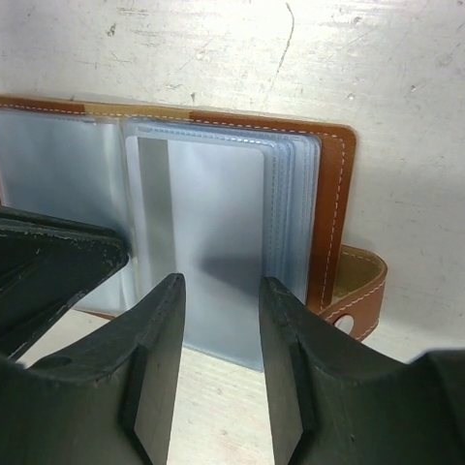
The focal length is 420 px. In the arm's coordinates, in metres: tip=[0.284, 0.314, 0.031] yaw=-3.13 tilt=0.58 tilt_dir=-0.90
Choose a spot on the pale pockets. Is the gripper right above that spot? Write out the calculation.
Pale pockets: pixel (209, 214)
Where the gripper would land: (229, 272)
Error right in the image ~ -0.008 m
Error up in the image ~ 0.021 m
Image right, in the arm's axes = (cos(yaw), sin(yaw)) = (cos(-3.13), sin(-3.13)) = (-1.000, -0.012)
Image up, in the arm's axes = (-sin(yaw), cos(yaw)) = (0.012, -1.000)
Move = error right * image right + error up * image up = -0.008 * (-1.000, -0.012) + 0.021 * (0.012, -1.000) = (0.008, -0.021) m
Goal = tip + move = (0.284, 0.314) + (0.008, -0.021) = (0.292, 0.293) m
Length of the move = sqrt(0.008**2 + (-0.021)**2) = 0.022 m
Lined up (within 0.02 m)? 0.022 >= 0.02, so no
